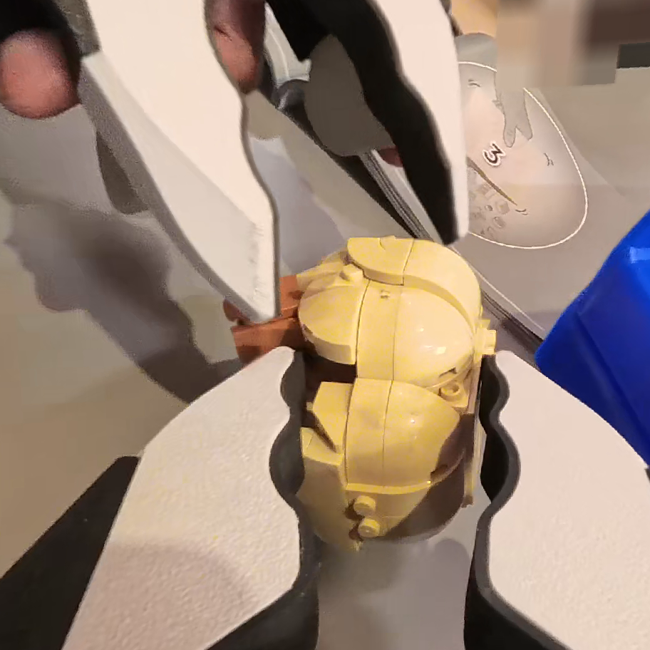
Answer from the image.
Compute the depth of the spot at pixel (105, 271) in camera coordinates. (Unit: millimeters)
Approx. 216 millimeters
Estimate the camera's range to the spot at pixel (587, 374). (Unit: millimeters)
Approx. 164 millimeters
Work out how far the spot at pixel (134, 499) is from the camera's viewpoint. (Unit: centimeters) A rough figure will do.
Approx. 9 centimeters
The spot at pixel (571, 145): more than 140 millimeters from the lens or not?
Yes
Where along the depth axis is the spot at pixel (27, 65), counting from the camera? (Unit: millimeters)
Approx. 127 millimeters
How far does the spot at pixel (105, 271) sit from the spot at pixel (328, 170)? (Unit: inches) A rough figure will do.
Approx. 4 inches
